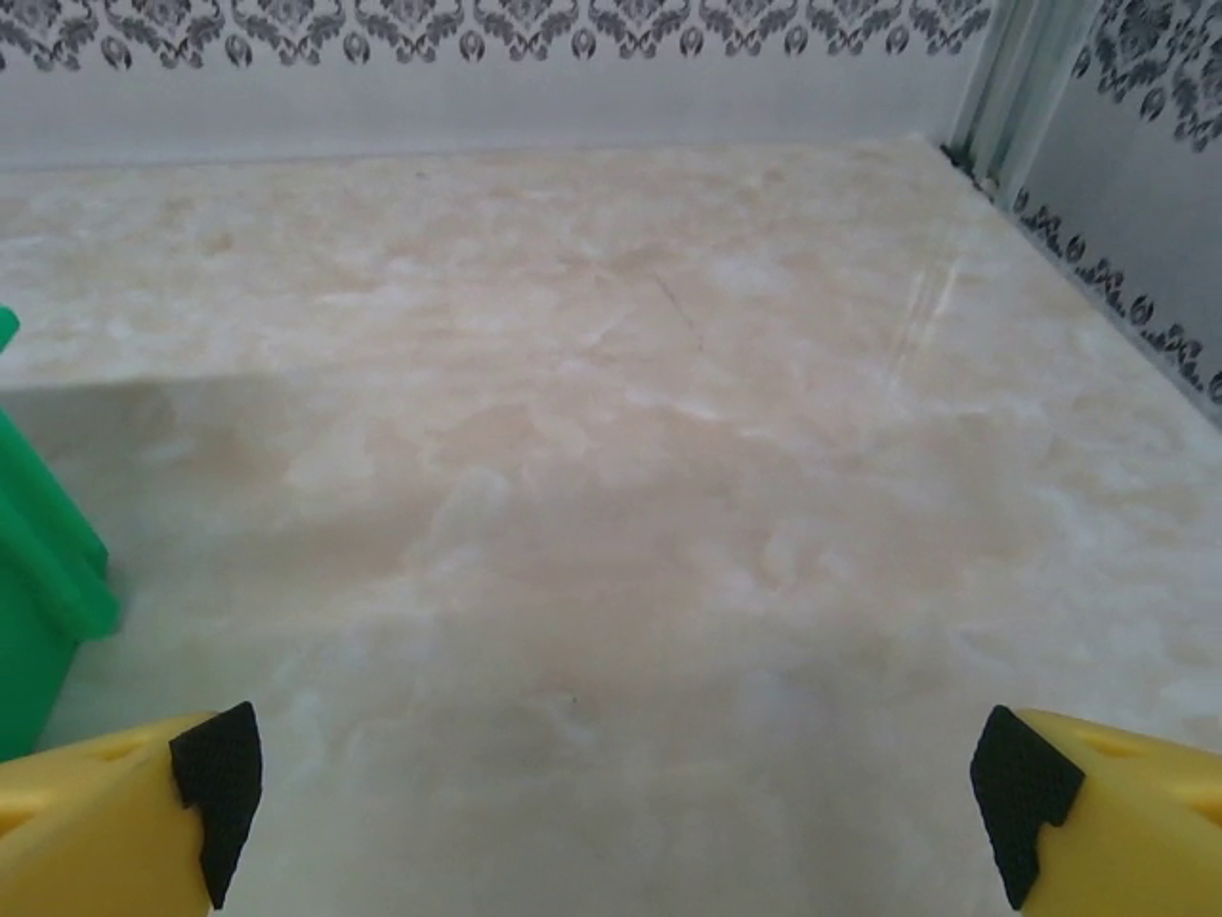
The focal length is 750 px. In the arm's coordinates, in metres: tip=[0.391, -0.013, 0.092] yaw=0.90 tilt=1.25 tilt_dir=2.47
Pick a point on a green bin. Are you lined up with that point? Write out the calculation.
Green bin: at (39, 574)
Where the gripper would land if lowered straight down: below the image
Gap right in the image ≈ -0.132 m
Gap up in the image ≈ 0.064 m
Image right, in the arm's axes = (cos(yaw), sin(yaw)) = (cos(0.90), sin(0.90)) = (0.622, 0.783)
Image up, in the arm's axes = (-sin(yaw), cos(yaw)) = (-0.783, 0.622)
Move = gap right × image right + gap up × image up = -0.132 × (0.622, 0.783) + 0.064 × (-0.783, 0.622) = (-0.132, -0.064) m
New position = tip + move = (0.391, -0.013) + (-0.132, -0.064) = (0.259, -0.077) m
Distance to move = √((-0.132)² + (-0.064)²) = 0.147 m
Lined up (within 0.02 m)? 0.147 ≥ 0.02, so no
